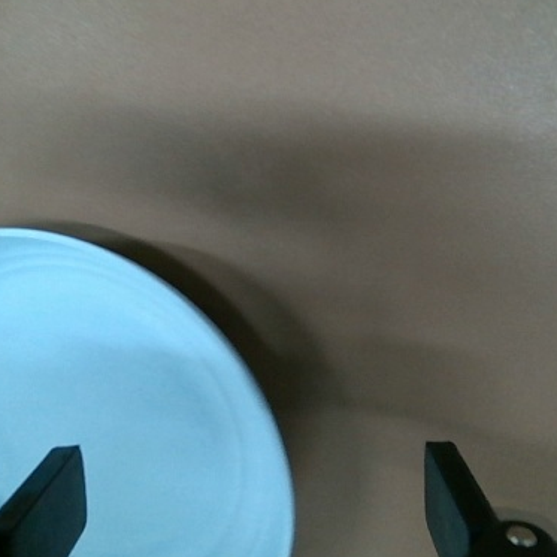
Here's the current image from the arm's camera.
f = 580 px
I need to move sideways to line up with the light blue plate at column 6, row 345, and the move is 11.4 cm to the left.
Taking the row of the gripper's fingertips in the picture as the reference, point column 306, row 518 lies below it.
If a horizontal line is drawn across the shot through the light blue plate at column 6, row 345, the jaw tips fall below it.
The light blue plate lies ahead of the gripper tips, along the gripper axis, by 8.9 cm.
